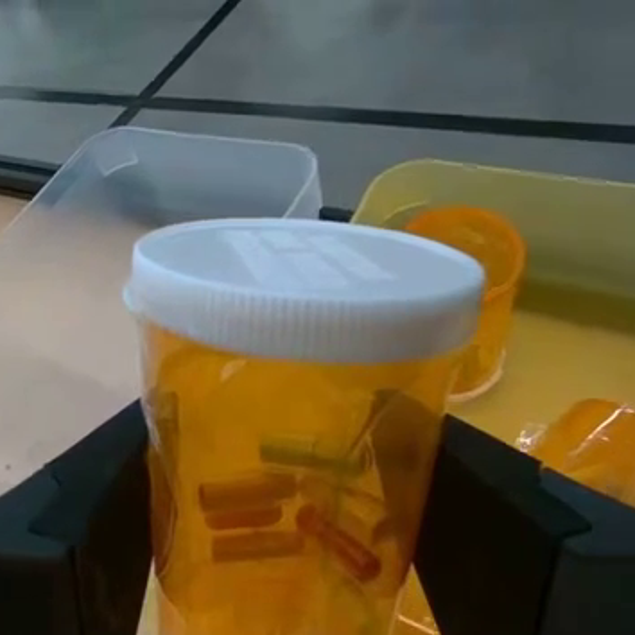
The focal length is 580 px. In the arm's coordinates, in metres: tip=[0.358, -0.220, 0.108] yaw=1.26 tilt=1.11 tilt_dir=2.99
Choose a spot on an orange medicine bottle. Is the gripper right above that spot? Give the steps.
Orange medicine bottle: at (291, 427)
Where the gripper would land: (293, 423)
Gap right in the picture ≈ 0.007 m
Gap up in the picture ≈ -0.022 m
Picture right, in the arm's axes = (cos(yaw), sin(yaw)) = (cos(1.26), sin(1.26)) = (0.306, 0.952)
Picture up, in the arm's axes = (-sin(yaw), cos(yaw)) = (-0.952, 0.306)
Move = gap right · picture right + gap up · picture up = 0.007 · (0.306, 0.952) + (-0.022) · (-0.952, 0.306) = (0.023, 0.000) m
Goal = tip + move = (0.358, -0.220) + (0.023, 0.000) = (0.381, -0.220) m
Distance to move = √(0.023² + 0.000²) = 0.023 m
Lined up (within 0.02 m)? 0.023 ≥ 0.02, so no
